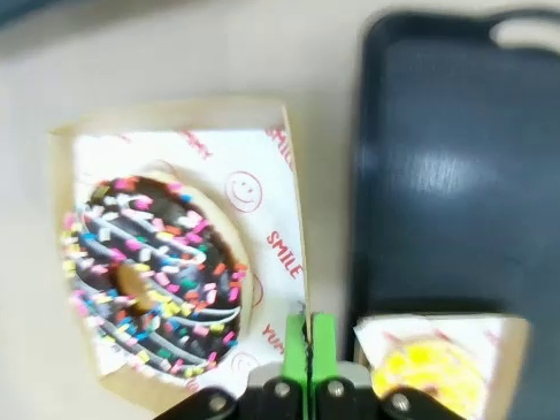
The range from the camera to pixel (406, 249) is 31.1 centimetres.
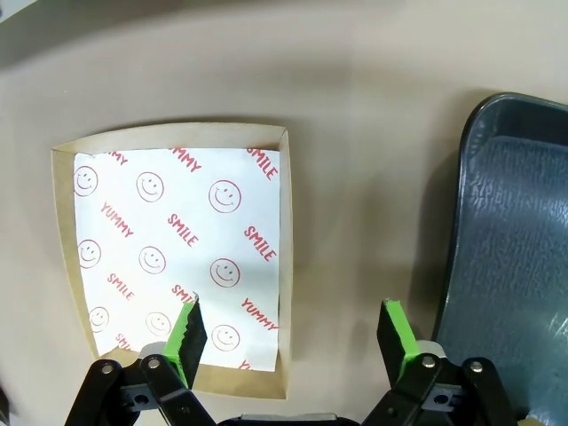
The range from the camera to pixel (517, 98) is 11.2 centimetres.
